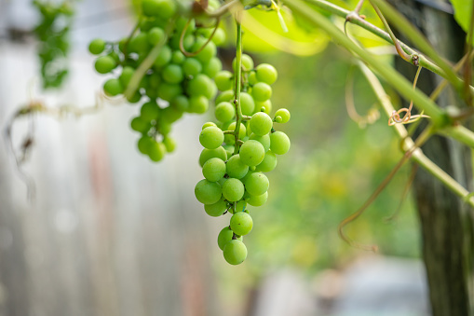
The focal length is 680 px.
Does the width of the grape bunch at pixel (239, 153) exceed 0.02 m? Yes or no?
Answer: Yes
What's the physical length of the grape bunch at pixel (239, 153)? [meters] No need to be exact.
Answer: Approximately 0.13 m.
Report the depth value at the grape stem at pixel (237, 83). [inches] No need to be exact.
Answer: About 17 in from the camera.
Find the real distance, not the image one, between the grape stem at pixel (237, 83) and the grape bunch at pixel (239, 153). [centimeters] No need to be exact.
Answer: Best guess: 5 cm.
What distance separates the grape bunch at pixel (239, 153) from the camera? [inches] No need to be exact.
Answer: About 17 in.
